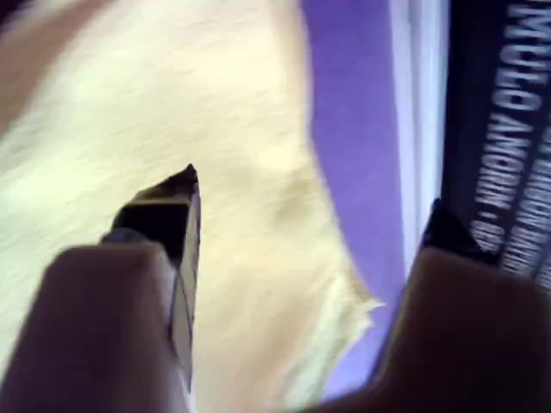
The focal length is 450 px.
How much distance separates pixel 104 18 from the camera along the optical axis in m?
0.106

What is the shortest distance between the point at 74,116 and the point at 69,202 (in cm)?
2.2

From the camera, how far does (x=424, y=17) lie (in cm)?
27.7

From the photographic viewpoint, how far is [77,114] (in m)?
0.109

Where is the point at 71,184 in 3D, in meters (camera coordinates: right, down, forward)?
(-0.046, -0.007, 0.114)

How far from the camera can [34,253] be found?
113mm

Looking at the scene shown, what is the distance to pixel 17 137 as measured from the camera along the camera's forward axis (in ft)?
0.323

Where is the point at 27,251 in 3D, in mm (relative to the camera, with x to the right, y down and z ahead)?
(-56, 9, 111)

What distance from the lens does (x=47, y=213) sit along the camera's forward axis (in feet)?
0.365

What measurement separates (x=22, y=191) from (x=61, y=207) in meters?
0.011

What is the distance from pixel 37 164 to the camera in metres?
0.104

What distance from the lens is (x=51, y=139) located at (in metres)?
0.105

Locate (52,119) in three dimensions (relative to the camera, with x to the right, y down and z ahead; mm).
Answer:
(-46, -22, 104)

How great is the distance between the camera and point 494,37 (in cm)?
32.9
